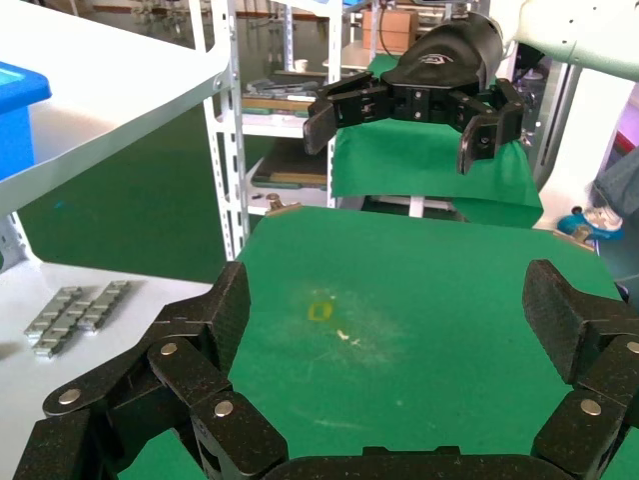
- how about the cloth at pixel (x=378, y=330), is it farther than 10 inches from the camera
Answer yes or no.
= Yes.
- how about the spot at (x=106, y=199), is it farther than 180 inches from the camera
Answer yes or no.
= No.
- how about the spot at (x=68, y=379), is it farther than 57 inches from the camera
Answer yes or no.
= No.
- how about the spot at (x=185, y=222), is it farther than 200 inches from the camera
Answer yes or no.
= No.
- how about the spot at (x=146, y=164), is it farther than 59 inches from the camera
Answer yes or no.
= Yes.
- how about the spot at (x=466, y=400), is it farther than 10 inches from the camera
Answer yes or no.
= Yes.
